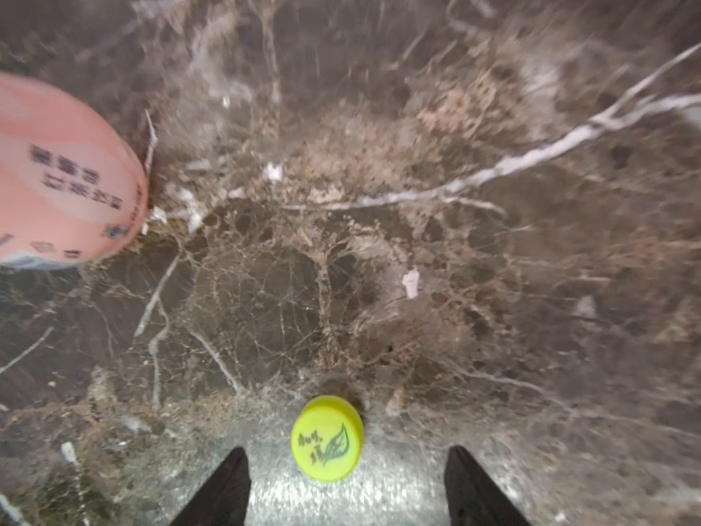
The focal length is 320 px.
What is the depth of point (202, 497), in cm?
7.3
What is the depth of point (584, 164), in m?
0.125
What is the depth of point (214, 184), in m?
0.150
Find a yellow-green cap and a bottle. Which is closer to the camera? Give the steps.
Yellow-green cap: pixel (328, 431), depth ≈ 13.1 cm
Bottle: pixel (22, 180), depth ≈ 10.0 cm
Compare the depths: 10.0 < 13.1
Answer: bottle
